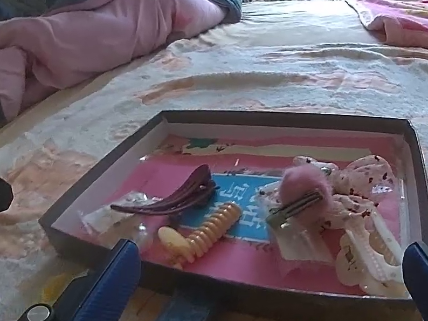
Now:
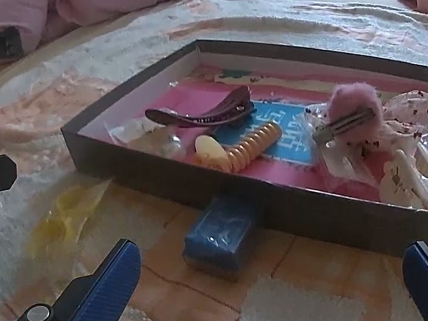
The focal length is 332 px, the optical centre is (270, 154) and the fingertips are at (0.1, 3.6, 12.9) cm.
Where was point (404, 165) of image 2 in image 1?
[353, 246]
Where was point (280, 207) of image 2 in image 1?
[237, 297]
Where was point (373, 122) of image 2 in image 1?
[322, 204]
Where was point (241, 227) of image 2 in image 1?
[200, 320]
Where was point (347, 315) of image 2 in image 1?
out of view
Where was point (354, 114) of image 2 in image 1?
[303, 198]
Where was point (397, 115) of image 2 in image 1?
[354, 184]
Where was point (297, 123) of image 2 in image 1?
[258, 198]
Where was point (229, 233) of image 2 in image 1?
out of view
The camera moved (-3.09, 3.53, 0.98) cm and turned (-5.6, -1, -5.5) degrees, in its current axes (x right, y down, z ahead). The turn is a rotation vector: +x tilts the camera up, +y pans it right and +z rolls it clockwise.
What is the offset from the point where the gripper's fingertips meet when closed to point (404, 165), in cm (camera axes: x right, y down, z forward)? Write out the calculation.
In image 1: (353, 246)
Lens distortion: small
Corrected for the turn = (353, 246) rotated by (5.6, 1, 5.5) degrees = (350, 220)
Parallax in y = 220 - 165 = 55 px
Pixels from centre = 220 - 154 = 66 px
Depth = (focal length * move down - pixels from centre * move ahead) / parallax = (332 * 3.53 - 66 * 0.98) / 55 = (1171.96 - 64.68) / 55 = 1107.28 / 55 = 20.1 cm
Right of the camera: about 8.6 cm
Down from the camera: about 0.8 cm
From the fingertips = (right, down, depth) - fingertips = (8.6, 0.8, 20.1) - (0.1, 3.6, 12.9) = (8.5, -2.8, 7.2) cm
Between the fingers? no
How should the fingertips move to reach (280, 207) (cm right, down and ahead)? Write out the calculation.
In image 1: (237, 297)
Lens distortion: too large to triangulate
Depth by eye: about 18.2 cm
Right of the camera = (x - centre x) * depth / focal length = (280 - 270) * 18.2 / 332 = 0.5 cm
Down from the camera = (y - centre y) * depth / focal length = (207 - 154) * 18.2 / 332 = 2.9 cm
From the fingertips = (right, down, depth) - fingertips = (0.5, 2.9, 18.2) - (0.1, 3.6, 12.9) = (0.4, -0.7, 5.3) cm
Between the fingers? no
